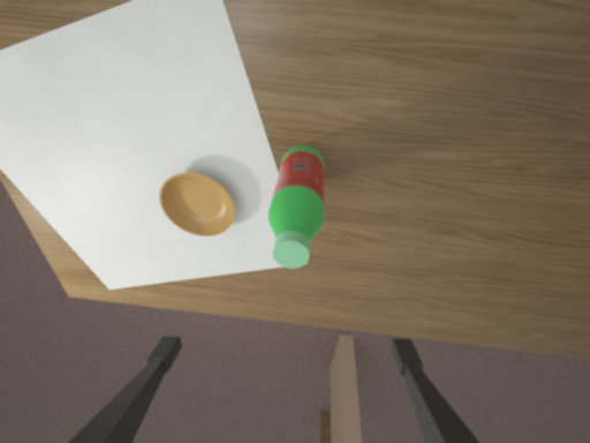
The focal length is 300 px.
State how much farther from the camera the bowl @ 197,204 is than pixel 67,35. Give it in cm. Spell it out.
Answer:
Eleven centimetres.
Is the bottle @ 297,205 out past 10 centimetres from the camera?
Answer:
Yes.
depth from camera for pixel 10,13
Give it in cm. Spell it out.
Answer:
Thirty centimetres.
